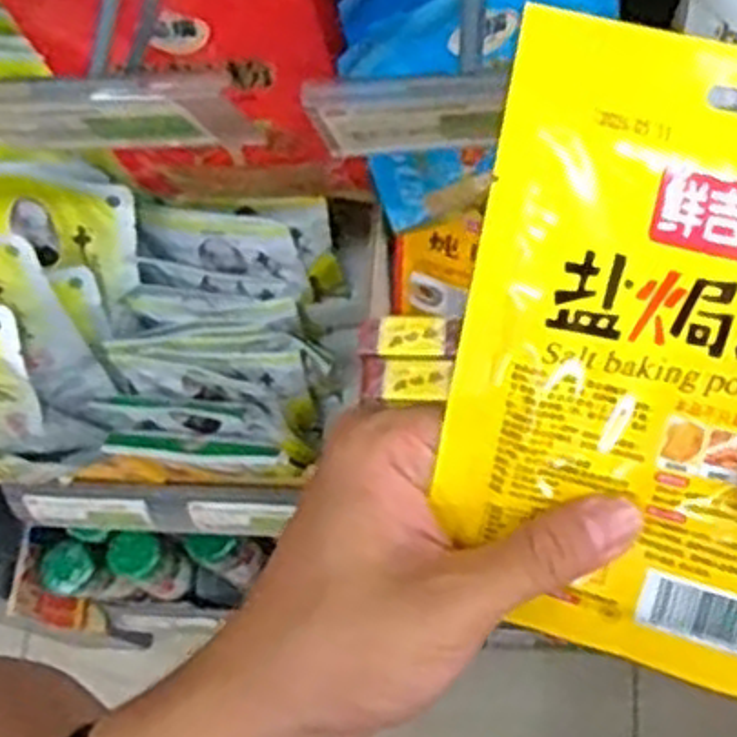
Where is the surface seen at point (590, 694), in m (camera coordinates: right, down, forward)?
(0.211, 0.311, 1.016)

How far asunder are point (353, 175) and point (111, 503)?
0.315 metres

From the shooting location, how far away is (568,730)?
1.016 m

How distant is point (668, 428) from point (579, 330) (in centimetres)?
3.7

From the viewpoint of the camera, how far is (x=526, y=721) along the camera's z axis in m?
1.025

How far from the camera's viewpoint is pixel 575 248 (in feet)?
0.971

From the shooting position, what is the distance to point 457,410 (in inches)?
12.41

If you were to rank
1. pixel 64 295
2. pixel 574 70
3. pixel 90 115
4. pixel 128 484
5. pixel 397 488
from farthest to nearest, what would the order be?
pixel 128 484 → pixel 64 295 → pixel 90 115 → pixel 397 488 → pixel 574 70

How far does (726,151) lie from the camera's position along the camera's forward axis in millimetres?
283

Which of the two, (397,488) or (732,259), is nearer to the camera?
(732,259)

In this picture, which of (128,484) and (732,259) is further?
(128,484)

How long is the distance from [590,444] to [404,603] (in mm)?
69

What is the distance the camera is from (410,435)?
0.319 meters

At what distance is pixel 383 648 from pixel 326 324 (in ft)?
1.505

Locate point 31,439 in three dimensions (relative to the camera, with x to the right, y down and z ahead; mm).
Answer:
(-182, 39, 626)

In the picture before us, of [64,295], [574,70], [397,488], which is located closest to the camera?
[574,70]

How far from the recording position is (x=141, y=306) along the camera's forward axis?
62.7cm

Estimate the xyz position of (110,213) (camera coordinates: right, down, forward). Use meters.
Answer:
(-0.137, -0.083, 0.615)

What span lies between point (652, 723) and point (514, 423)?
0.798m

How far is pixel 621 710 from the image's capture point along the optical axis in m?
1.006

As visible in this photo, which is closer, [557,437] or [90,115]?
[557,437]

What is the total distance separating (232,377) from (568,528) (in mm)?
341

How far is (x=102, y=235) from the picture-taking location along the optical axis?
2.045 ft
